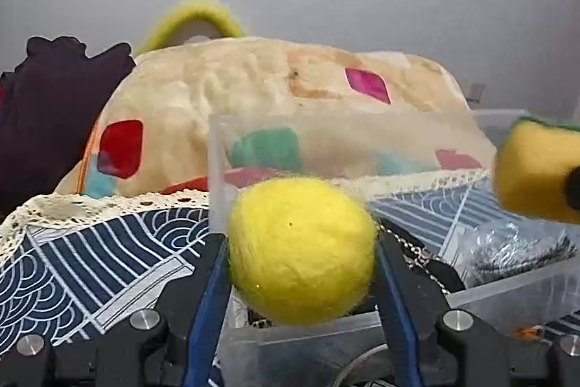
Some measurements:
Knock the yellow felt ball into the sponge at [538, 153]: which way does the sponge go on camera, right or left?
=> right
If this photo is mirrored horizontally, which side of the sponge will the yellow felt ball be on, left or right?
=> right
